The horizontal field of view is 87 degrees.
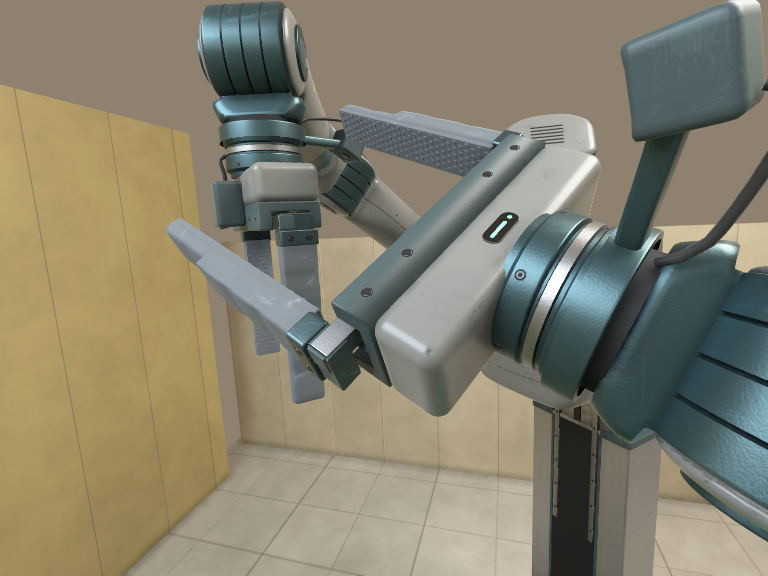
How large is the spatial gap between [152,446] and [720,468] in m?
2.125

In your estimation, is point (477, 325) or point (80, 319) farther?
point (80, 319)

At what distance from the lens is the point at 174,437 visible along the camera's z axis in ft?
6.280

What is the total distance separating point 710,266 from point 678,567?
2096 millimetres

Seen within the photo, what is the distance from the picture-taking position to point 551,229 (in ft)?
0.466

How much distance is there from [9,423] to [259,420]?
4.626 ft

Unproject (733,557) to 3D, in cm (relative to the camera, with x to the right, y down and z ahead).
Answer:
(138.6, 106.9, 160.9)

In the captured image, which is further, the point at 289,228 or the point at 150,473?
the point at 150,473

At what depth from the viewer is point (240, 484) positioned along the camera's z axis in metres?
2.214

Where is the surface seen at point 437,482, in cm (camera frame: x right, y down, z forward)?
(28.4, 103.2, 215.2)

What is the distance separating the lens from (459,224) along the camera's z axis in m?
0.165

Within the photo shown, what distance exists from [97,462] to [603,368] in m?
1.949

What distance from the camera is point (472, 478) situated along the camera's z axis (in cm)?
217.2

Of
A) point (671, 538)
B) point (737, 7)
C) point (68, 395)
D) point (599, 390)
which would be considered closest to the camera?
point (737, 7)

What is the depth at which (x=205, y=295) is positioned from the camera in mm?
2109

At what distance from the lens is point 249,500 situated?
2.080 metres

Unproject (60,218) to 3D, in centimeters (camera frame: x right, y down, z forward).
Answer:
(-113.5, -24.4, 142.3)

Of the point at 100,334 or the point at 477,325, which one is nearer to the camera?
the point at 477,325

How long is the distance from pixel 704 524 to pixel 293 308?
2402 mm

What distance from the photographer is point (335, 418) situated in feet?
7.892

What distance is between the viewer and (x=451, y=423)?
7.221ft

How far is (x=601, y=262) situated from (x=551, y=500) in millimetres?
1048

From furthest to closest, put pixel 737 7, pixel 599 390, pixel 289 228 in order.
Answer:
pixel 289 228 > pixel 599 390 > pixel 737 7
